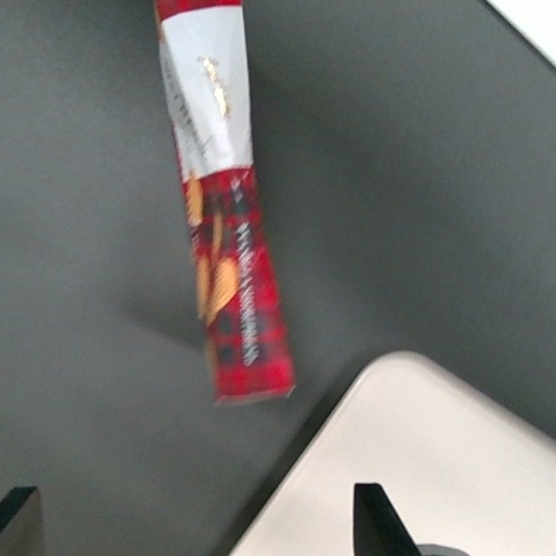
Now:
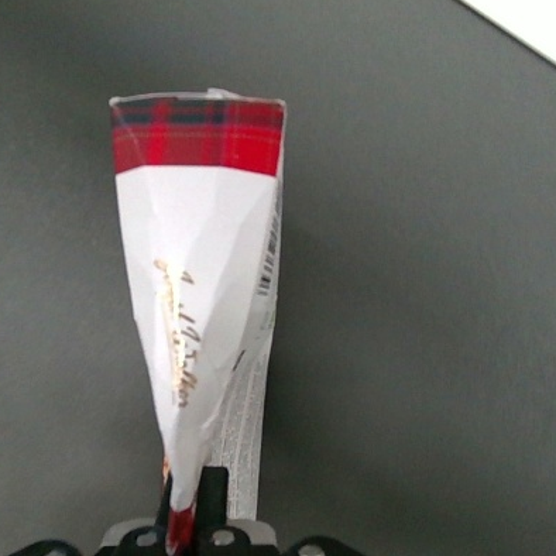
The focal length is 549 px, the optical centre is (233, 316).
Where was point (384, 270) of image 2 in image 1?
[322, 114]
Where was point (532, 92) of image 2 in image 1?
out of view
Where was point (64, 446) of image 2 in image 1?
[103, 213]
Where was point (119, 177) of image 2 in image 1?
[165, 21]
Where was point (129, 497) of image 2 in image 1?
[143, 250]
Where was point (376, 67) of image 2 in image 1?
out of view
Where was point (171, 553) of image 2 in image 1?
on the gripper
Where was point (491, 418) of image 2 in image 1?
[381, 221]
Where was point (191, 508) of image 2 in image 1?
on the gripper
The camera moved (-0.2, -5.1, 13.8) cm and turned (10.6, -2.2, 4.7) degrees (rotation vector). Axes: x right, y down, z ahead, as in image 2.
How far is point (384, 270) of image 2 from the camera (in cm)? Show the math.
In image 1: (322, 114)
Lens distortion: small
Corrected for the turn = (322, 114) rotated by (-10.6, 2.2, -4.7) degrees = (327, 215)
Shift in x = 327 - 384 = -57 px
Pixels from centre = 327 - 233 = 94 px
Depth = (focal length × move right - pixels from centre × move ahead) / shift = (549 × (-0.2) - 94 × 13.8) / (-57) = (-109.8 - 1297.2) / (-57) = -1407 / (-57) = 24.7 cm
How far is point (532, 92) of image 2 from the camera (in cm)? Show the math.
In image 1: out of view, so can't triangulate
Estimated depth ≈ 24.9 cm
